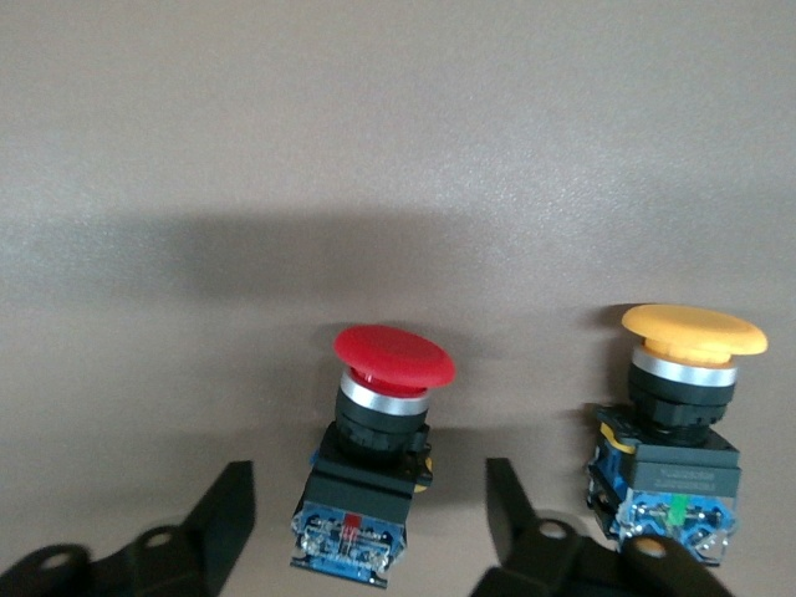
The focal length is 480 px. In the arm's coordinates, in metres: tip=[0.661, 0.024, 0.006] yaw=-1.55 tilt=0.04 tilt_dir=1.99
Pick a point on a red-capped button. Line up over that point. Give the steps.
Red-capped button: at (373, 463)
Spot straight below the gripper: (369, 475)
Gap right in the image ≈ 0.002 m
Gap up in the image ≈ 0.011 m
Image right, in the arm's axes = (cos(yaw), sin(yaw)) = (cos(-1.55), sin(-1.55)) = (0.021, -1.000)
Image up, in the arm's axes = (-sin(yaw), cos(yaw)) = (1.000, 0.021)
Move = gap right × image right + gap up × image up = 0.002 × (0.021, -1.000) + 0.011 × (1.000, 0.021) = (0.011, -0.002) m
Target = tip + move = (0.661, 0.024) + (0.011, -0.002) = (0.672, 0.022) m
Distance to move = √(0.011² + (-0.002)²) = 0.011 m
Already lined up (within 0.02 m)? 0.011 < 0.02, so yes
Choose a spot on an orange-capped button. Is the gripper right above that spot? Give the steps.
Orange-capped button: at (674, 423)
Spot straight below the gripper: (369, 475)
Gap right in the image ≈ 0.094 m
Gap up in the image ≈ 0.024 m
Image right, in the arm's axes = (cos(yaw), sin(yaw)) = (cos(-1.55), sin(-1.55)) = (0.021, -1.000)
Image up, in the arm's axes = (-sin(yaw), cos(yaw)) = (1.000, 0.021)
Move = gap right × image right + gap up × image up = 0.094 × (0.021, -1.000) + 0.024 × (1.000, 0.021) = (0.026, -0.093) m
Target = tip + move = (0.661, 0.024) + (0.026, -0.093) = (0.687, -0.069) m
Distance to move = √(0.026² + (-0.093)²) = 0.097 m
Lined up (within 0.02 m)? 0.097 ≥ 0.02, so no
